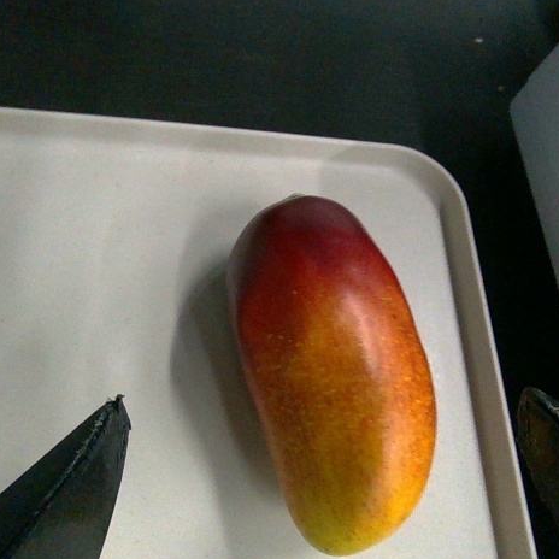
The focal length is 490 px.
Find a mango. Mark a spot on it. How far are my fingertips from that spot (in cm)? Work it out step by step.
Where the fingertips would meet: at (320, 405), depth ≈ 10.0 cm
Mango: at (334, 370), depth ≈ 13.3 cm
Forward = object depth − fingertip depth = 13.3 − 10.0 = 3.3 cm
Right of the fingertips ≈ 0.7 cm
Down from the fingertips ≈ -0.2 cm
Distance = √(forward² + right² + down²) = √(3.3² + 0.7² + (-0.2)²) = 3.4 cm
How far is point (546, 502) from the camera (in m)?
0.09
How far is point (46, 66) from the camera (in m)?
0.23
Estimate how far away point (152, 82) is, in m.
0.23
